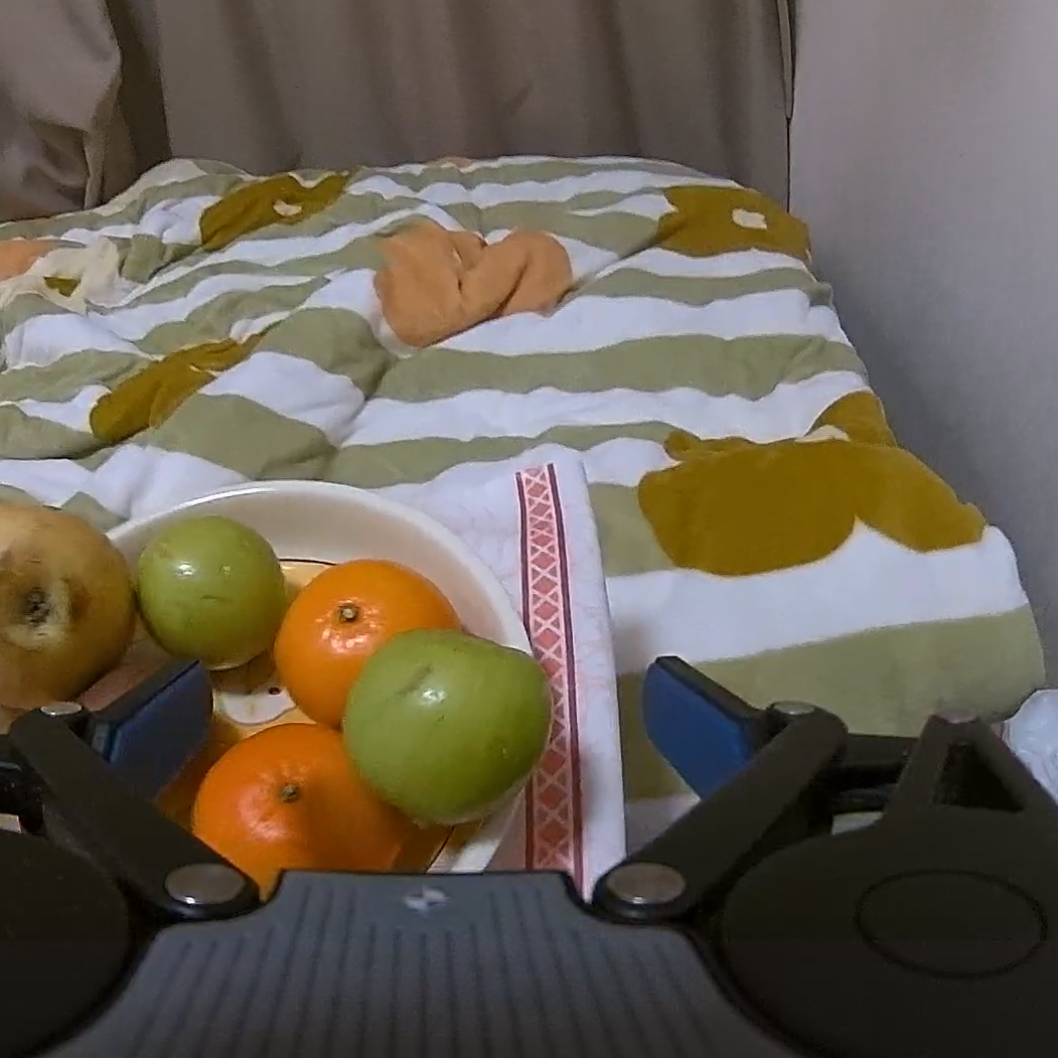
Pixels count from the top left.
estimated width of the green apple at (448, 716)	1.9 in
spatial distance the green apple at (448, 716) to the yellow-brown round fruit at (34, 589)	5.2 in
the green apple at (448, 716) camera range	6.7 in
